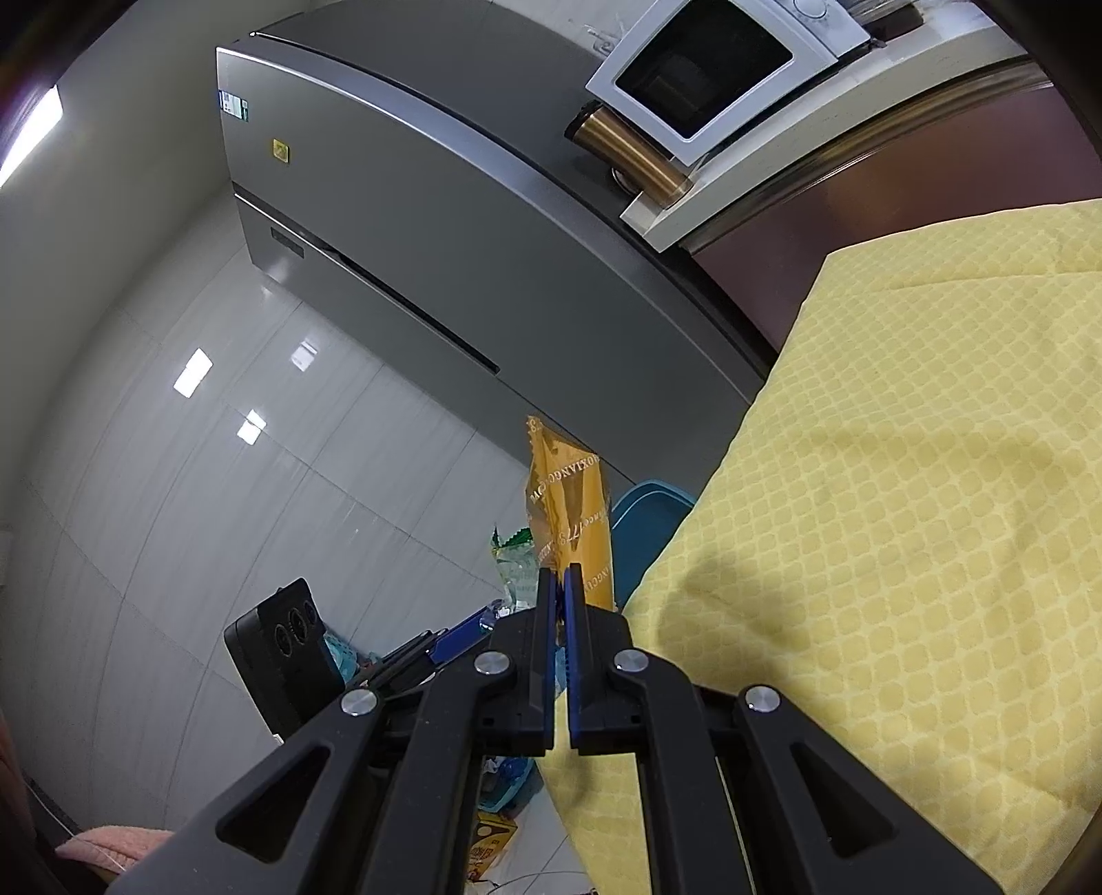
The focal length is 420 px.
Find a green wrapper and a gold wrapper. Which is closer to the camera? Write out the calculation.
Green wrapper: pixel (514, 558), depth ≈ 22.8 cm
Gold wrapper: pixel (572, 524), depth ≈ 13.1 cm
Compare the depths: 13.1 < 22.8
Closer to the camera: gold wrapper
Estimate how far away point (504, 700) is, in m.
0.074
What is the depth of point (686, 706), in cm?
6.5
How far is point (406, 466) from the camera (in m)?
1.311
